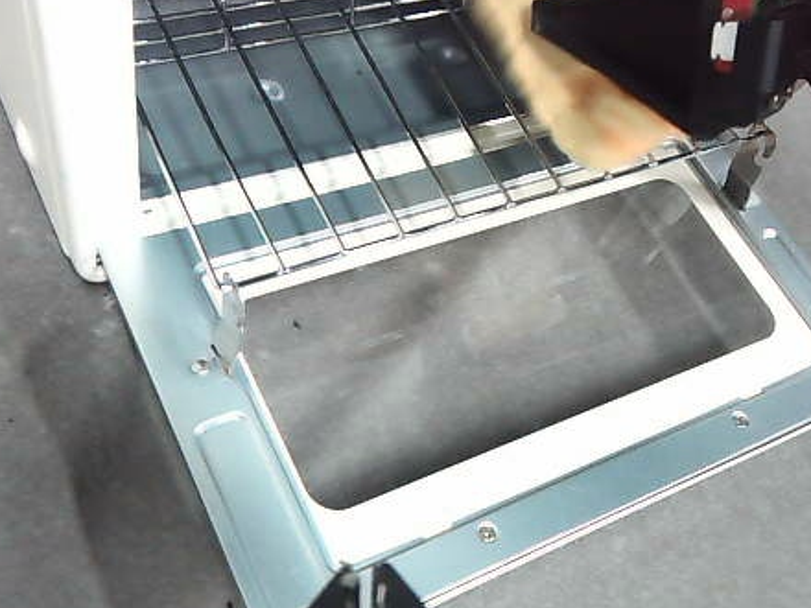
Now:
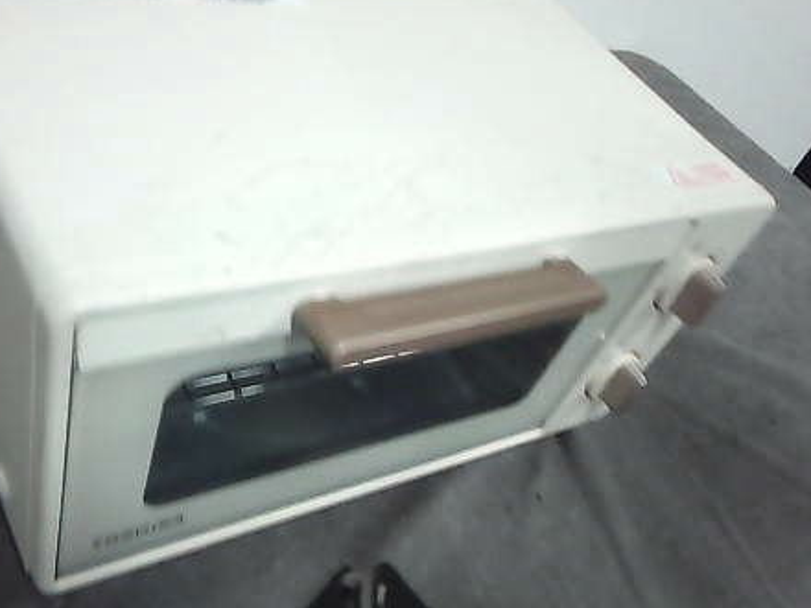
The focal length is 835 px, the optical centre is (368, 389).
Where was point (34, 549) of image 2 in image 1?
[65, 219]
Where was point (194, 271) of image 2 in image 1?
out of view
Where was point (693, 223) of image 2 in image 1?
out of view
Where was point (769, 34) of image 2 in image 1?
out of view
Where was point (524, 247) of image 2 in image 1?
out of view
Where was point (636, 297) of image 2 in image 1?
out of view
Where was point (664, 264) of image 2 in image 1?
out of view
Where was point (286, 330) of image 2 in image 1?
out of view
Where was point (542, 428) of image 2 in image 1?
hidden
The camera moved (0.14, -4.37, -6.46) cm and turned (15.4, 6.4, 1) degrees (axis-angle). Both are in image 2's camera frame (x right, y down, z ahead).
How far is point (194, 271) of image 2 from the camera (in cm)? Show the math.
Same point in image 1: out of view, so can't triangulate
Depth ≈ 26.2 cm
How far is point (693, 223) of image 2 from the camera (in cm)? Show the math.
Same point in image 1: out of view, so can't triangulate
Depth ≈ 39.4 cm
